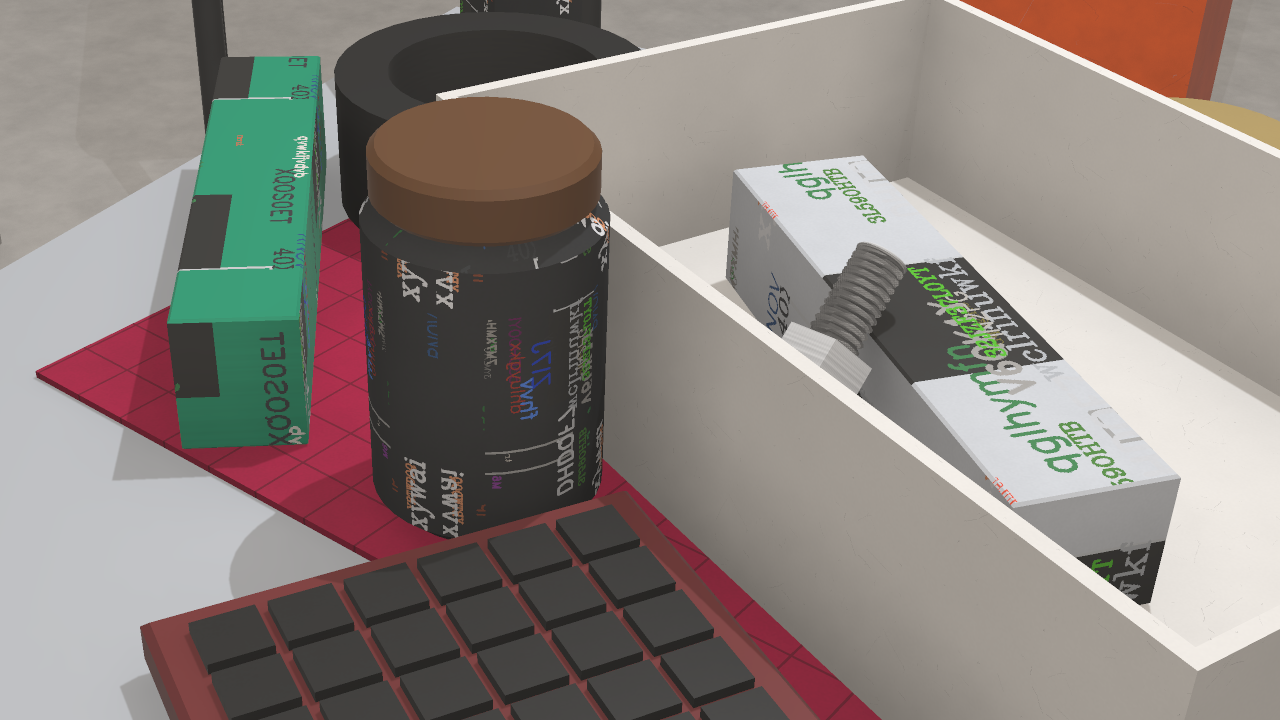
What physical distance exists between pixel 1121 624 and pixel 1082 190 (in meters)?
0.277

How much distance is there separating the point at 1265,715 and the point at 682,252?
0.977 ft

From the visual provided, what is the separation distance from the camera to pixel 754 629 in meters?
0.440

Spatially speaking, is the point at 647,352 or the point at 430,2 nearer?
the point at 647,352

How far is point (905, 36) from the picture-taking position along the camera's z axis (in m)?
0.624

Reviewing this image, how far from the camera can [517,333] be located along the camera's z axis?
42.6 cm

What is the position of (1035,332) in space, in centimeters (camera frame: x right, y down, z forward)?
(11.0, -0.8, 48.4)

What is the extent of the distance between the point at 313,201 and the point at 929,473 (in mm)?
265

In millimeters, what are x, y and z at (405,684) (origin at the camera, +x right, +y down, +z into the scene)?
(-53, 73, 394)

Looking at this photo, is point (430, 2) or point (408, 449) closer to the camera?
point (408, 449)

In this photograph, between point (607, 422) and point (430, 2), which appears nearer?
point (607, 422)

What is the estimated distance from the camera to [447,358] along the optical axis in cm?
42.8

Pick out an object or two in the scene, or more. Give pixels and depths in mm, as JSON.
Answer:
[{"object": "box", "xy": [956, 364], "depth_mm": 468}, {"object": "jar", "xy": [484, 312], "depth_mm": 421}]

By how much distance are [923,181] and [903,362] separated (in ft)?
0.655

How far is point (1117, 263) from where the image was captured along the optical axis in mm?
580

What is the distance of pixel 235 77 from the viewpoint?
61.6cm

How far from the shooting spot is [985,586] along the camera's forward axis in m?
0.367

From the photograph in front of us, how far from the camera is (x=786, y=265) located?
532mm
